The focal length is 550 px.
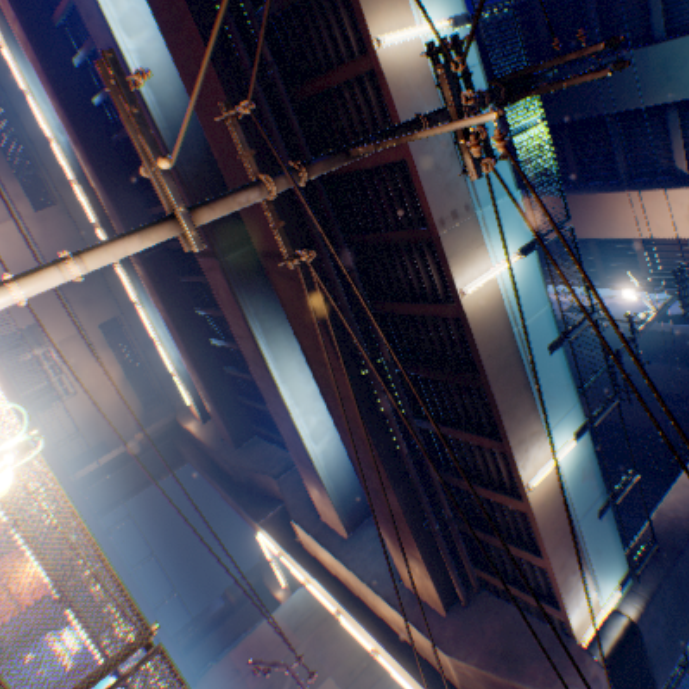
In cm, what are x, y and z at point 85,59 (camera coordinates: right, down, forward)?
(-1110, -1237, 2374)

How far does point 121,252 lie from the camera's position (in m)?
4.99

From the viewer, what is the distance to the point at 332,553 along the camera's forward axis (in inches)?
833

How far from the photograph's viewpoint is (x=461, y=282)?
437 inches

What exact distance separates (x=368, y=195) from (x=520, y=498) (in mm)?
8083

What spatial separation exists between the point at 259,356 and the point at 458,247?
1004 cm

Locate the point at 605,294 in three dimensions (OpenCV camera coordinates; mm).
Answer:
(14814, -2863, 29811)

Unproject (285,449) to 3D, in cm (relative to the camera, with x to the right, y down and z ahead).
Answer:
(-275, 499, 2894)

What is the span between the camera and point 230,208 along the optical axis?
5392mm

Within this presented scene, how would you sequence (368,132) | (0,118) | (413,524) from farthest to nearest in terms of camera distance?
(0,118) > (413,524) > (368,132)

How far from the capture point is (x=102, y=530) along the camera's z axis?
29092 millimetres

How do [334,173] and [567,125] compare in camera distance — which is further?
[567,125]

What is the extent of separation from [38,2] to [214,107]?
57.3 ft

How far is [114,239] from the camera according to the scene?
4.97 m

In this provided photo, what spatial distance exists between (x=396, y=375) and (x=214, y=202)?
9721mm

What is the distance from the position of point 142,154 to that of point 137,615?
4.56 m

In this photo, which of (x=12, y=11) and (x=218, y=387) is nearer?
(x=12, y=11)

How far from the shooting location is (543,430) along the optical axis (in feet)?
42.8

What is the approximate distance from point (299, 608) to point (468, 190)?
97.4 feet

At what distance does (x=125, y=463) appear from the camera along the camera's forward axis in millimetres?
38499

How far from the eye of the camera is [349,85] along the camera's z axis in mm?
10861

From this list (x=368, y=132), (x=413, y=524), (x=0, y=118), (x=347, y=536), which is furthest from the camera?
(x=0, y=118)

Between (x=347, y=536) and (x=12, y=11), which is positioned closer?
(x=347, y=536)
